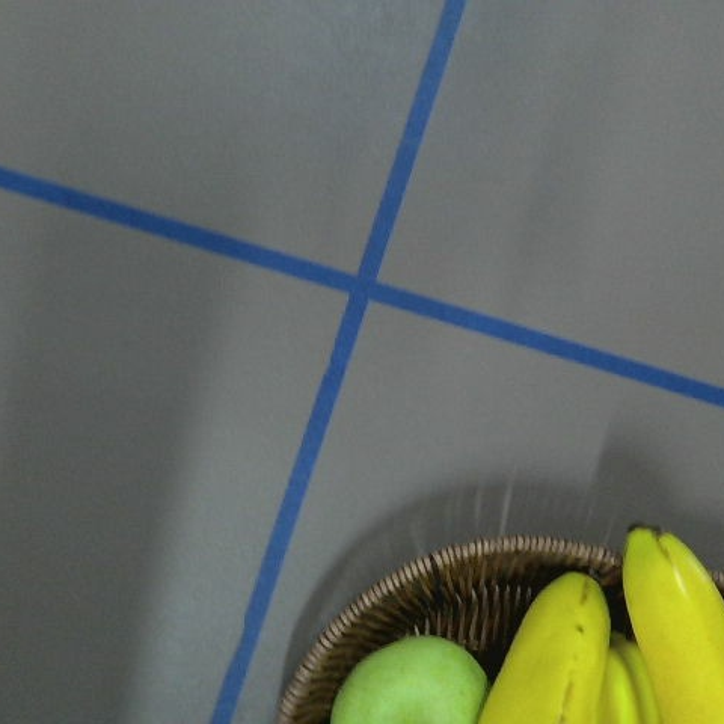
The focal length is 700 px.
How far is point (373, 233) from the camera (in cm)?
34.9
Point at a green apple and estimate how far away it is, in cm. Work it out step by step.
Position in the image: (411, 688)
Edge pixels: (346, 679), (486, 679)
Span in the image = 486 - 346 = 140 px
Actual span ≈ 6.4 cm
Depth = focal length · actual span / span in the image = 700 · 6.4 / 140 = 32.0 cm
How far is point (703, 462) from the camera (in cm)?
37.2
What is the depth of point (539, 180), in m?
0.35
